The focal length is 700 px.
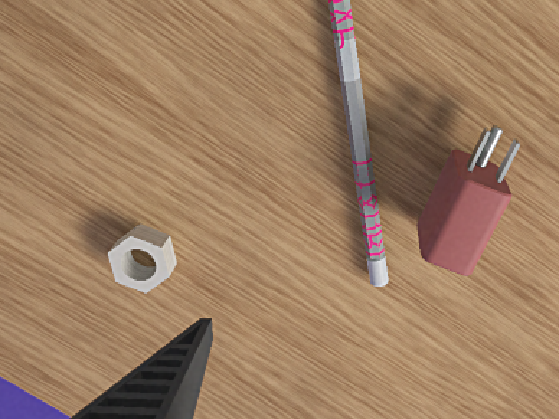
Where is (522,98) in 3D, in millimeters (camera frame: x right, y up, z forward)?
(101, 46, 285)

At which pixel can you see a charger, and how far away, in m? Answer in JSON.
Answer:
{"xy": [466, 205], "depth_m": 0.267}

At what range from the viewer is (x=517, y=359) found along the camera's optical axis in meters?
0.334

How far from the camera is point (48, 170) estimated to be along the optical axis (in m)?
0.327

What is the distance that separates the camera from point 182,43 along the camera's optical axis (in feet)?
0.968

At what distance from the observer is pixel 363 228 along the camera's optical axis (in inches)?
12.26

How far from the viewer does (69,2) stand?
0.967ft

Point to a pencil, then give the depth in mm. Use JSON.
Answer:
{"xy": [356, 124], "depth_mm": 291}

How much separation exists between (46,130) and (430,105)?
16.9 centimetres

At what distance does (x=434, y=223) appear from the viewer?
0.277 metres

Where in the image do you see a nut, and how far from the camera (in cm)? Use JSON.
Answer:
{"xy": [137, 271], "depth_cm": 33.5}

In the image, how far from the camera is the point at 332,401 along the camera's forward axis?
1.174 ft

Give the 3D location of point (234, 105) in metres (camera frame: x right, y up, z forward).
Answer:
(-0.019, 0.045, 0.303)

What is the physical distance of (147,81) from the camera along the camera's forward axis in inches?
11.95
